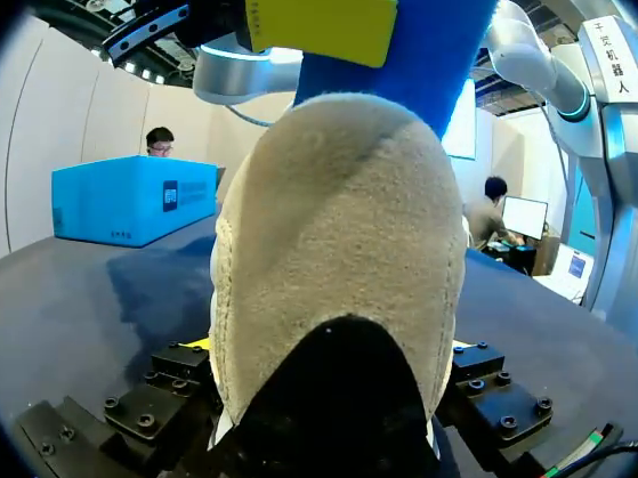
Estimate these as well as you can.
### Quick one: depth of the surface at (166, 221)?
Roughly 377mm.

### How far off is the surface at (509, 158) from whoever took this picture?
Roughly 1977mm.

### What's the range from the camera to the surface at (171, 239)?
Roughly 367mm.

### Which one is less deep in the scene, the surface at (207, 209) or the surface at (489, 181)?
The surface at (207, 209).

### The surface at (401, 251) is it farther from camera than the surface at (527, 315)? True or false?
False.

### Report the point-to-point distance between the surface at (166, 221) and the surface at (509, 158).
Roughly 3029mm.

